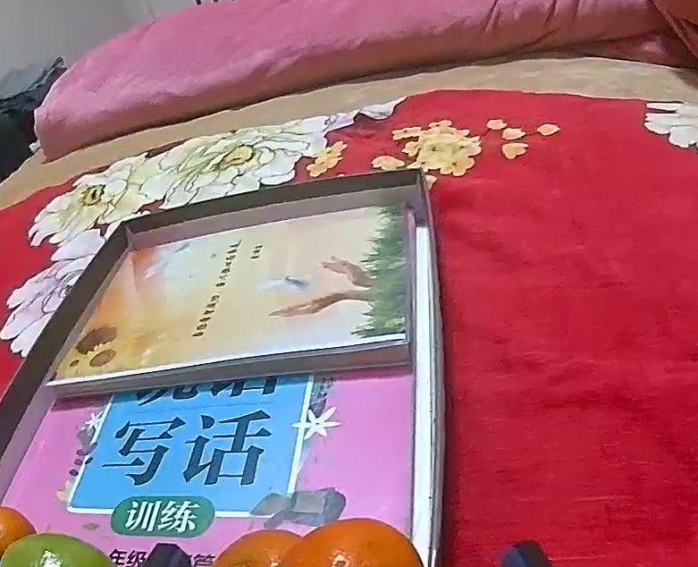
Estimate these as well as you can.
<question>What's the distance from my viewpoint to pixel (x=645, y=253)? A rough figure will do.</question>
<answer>Approximately 10 inches</answer>
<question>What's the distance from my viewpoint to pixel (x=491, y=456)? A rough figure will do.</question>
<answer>Approximately 8 inches</answer>
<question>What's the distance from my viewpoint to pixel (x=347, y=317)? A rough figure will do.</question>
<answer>Approximately 10 inches</answer>
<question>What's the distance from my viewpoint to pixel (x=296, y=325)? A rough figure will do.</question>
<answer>Approximately 11 inches</answer>
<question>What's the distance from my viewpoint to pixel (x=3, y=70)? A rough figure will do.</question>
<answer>Approximately 78 inches</answer>
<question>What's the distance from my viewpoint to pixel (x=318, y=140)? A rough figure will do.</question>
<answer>Approximately 19 inches</answer>
